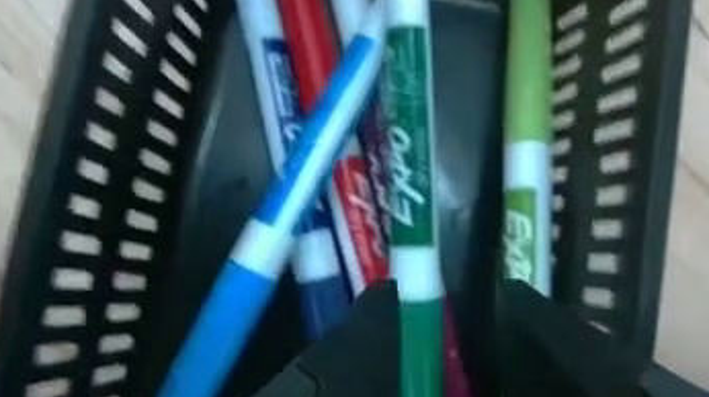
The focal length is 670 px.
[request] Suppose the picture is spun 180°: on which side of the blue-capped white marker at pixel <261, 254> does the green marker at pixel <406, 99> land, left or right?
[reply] left
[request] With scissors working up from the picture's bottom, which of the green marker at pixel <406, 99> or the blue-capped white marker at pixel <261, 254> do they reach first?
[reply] the blue-capped white marker
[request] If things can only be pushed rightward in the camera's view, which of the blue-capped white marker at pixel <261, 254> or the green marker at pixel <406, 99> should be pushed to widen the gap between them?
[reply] the green marker
